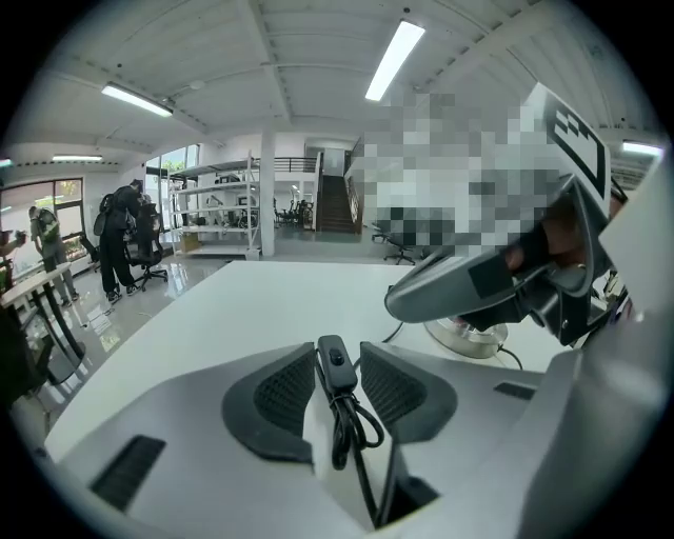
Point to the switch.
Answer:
[336,360]

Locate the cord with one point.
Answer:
(353, 432)

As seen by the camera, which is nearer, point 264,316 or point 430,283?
point 430,283

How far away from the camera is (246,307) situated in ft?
0.851

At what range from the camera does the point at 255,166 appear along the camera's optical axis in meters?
2.533

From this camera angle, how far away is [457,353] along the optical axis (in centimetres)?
17.4

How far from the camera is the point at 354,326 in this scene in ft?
0.769

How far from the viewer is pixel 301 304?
0.285 metres

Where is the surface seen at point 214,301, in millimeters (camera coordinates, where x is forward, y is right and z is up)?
(261, -243, -66)

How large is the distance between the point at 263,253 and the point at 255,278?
3.050 metres

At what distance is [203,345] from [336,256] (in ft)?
10.783

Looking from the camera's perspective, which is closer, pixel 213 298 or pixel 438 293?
pixel 438 293

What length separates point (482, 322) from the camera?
10.0cm

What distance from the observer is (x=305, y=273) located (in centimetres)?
42.1

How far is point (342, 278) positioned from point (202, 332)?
0.318 metres

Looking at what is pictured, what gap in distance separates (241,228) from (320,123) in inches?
98.65

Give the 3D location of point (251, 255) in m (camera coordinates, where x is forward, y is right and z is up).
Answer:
(2.410, -1.434, 0.205)

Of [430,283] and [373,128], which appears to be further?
[373,128]

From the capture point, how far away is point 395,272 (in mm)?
482
